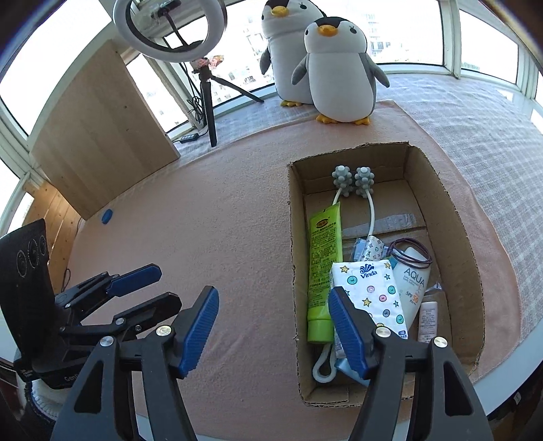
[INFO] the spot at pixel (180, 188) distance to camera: 0.413 m
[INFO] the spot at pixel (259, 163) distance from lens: 0.361 m
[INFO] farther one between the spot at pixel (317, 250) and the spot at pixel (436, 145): The spot at pixel (436, 145)
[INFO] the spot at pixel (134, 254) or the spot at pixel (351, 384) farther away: The spot at pixel (134, 254)
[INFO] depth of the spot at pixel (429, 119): 0.293 m
